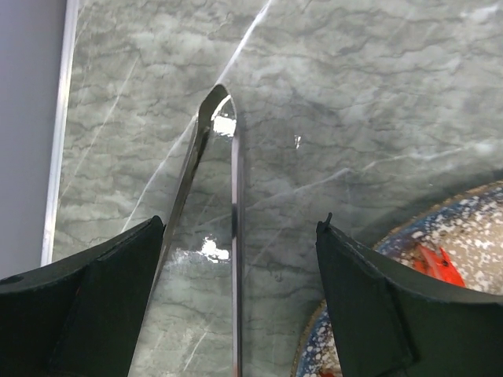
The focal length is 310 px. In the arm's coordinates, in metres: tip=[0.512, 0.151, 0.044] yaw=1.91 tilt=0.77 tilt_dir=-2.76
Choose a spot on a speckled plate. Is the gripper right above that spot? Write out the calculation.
Speckled plate: pixel (465, 224)
Where the gripper would land: (242, 216)
Offset right in the image ~ 0.116 m
Offset up in the image ~ 0.001 m
Image right, in the arm's axes = (cos(yaw), sin(yaw)) = (cos(1.91), sin(1.91)) = (-0.333, 0.943)
Image up, in the arm's axes = (-sin(yaw), cos(yaw)) = (-0.943, -0.333)
Move = offset right * image right + offset up * image up = 0.116 * (-0.333, 0.943) + 0.001 * (-0.943, -0.333) = (-0.040, 0.109) m
Goal = tip + move = (0.512, 0.151) + (-0.040, 0.109) = (0.472, 0.260) m
Length of the move = sqrt((-0.040)**2 + 0.109**2) = 0.116 m
Lined up (within 0.02 m)? 0.116 >= 0.02, so no
